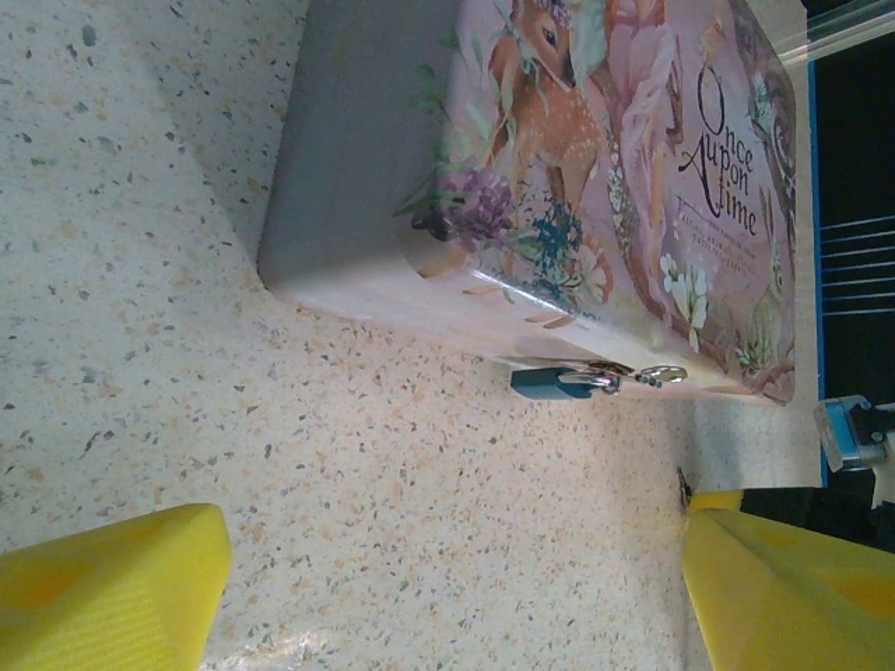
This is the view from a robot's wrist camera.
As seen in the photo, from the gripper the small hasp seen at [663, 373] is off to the right.
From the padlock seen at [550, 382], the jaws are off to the left as seen in the photo.
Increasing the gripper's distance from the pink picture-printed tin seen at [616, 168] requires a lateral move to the left.
